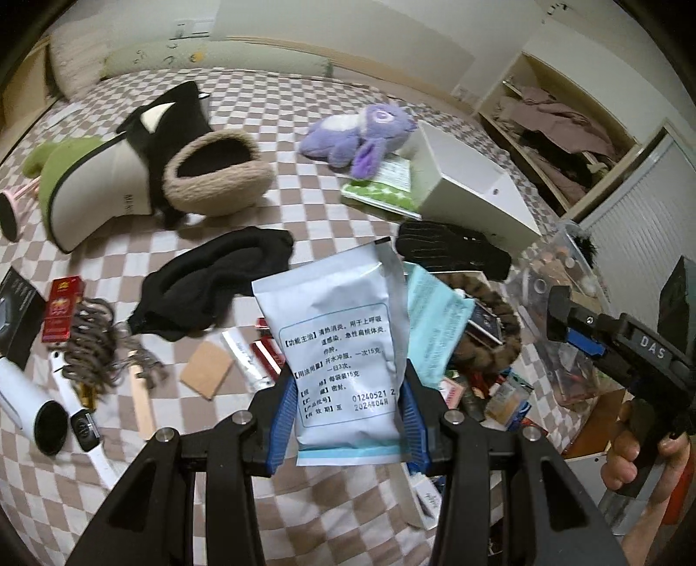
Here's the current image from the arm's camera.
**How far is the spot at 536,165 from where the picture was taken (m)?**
0.950

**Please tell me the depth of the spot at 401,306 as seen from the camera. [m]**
0.103

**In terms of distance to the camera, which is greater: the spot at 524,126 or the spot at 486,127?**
spot at 486,127

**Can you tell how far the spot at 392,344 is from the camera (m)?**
0.102

